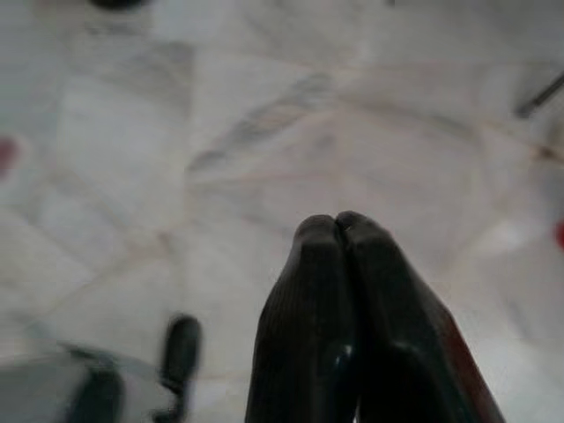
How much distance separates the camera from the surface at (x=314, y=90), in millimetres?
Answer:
about 840 mm
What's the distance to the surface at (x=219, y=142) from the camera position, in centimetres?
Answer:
about 82.9 cm
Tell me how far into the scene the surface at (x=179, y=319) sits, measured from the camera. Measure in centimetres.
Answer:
about 64.3 cm
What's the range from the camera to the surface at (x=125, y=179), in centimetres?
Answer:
about 83.3 cm
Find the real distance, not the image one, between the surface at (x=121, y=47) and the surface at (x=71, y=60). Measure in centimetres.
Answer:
about 13.1 cm
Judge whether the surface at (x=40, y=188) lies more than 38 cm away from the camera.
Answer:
yes
